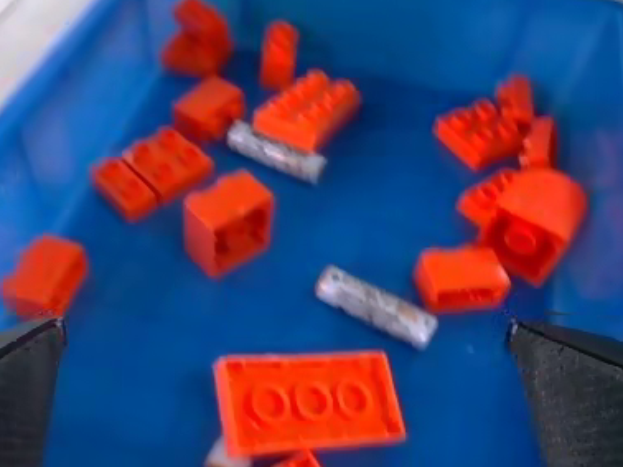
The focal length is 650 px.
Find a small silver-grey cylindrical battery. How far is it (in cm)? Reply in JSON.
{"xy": [386, 312], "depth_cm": 23.2}
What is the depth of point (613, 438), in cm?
7.3
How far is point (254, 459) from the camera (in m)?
0.200
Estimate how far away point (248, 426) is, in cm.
19.2
